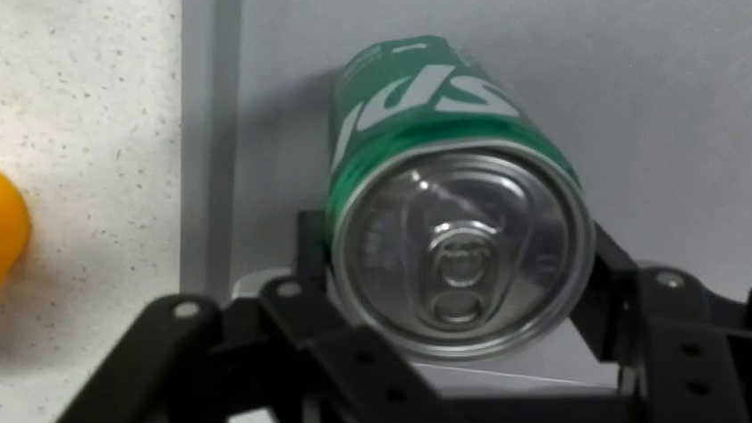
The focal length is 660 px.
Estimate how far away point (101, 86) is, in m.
0.27
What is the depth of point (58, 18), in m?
0.26
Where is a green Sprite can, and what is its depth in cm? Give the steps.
Position in the image: (459, 224)
Edge pixels: (328, 197), (582, 197)
Apparent span = 582 − 328 = 254 px
Physical span ≈ 5.1 cm
Distance from the camera = focal length × physical span ÷ apparent span = 660 × 5.1 ÷ 254 = 13.3 cm
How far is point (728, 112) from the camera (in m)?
0.26
